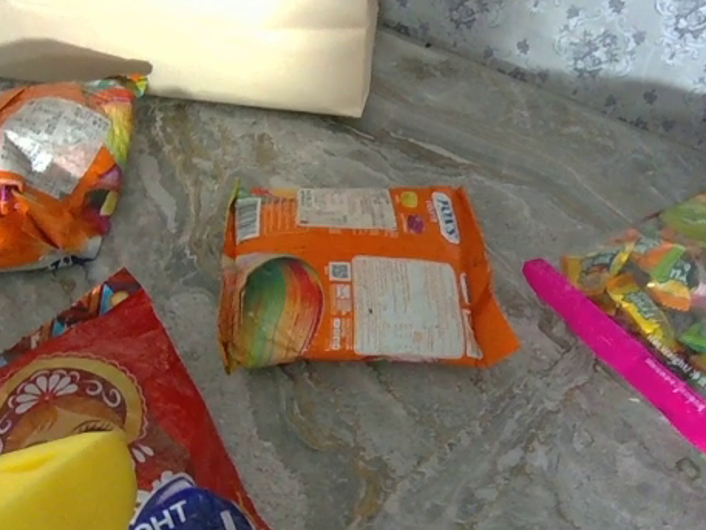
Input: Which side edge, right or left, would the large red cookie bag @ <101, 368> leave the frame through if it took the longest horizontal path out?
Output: right
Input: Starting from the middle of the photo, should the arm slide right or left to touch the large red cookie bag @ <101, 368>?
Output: left
